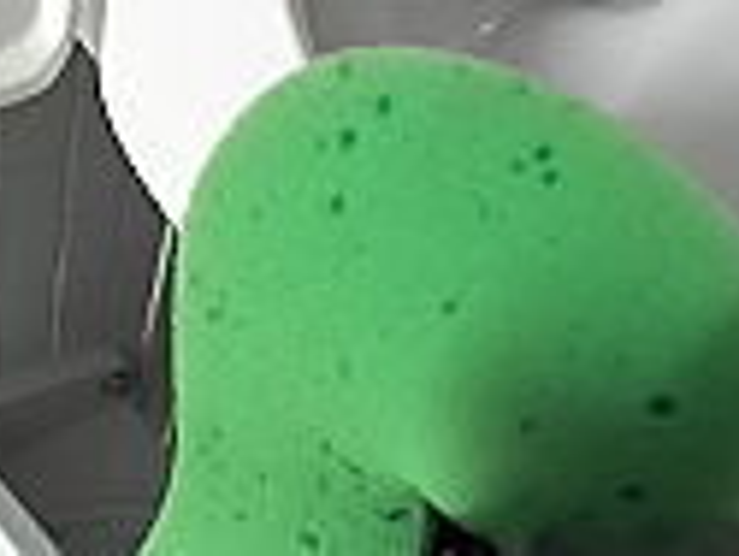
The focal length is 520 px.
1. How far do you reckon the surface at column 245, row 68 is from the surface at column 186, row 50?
0.027m
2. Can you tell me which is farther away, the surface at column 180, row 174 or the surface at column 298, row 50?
the surface at column 180, row 174
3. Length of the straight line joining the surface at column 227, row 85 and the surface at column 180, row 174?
0.039m
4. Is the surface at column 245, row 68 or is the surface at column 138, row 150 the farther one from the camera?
the surface at column 138, row 150
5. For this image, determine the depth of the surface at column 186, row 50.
0.181m
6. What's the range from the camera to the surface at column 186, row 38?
0.180m
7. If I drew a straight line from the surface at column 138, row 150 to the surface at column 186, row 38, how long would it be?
0.048m
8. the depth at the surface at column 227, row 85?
0.176m
